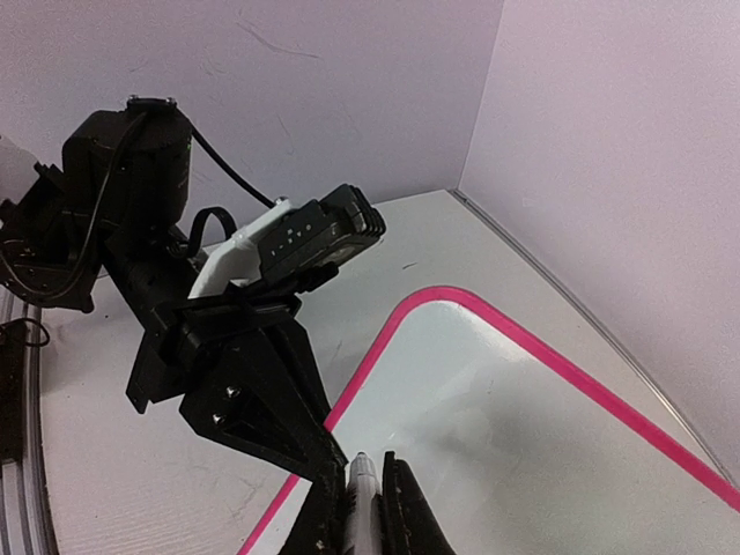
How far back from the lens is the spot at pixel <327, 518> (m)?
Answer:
0.066 metres
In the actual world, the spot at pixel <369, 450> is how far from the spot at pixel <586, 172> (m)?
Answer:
0.514 metres
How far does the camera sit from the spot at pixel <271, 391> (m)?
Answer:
0.168 metres
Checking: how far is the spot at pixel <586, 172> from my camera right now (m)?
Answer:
0.500 metres
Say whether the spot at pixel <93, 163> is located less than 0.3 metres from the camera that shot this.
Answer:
yes
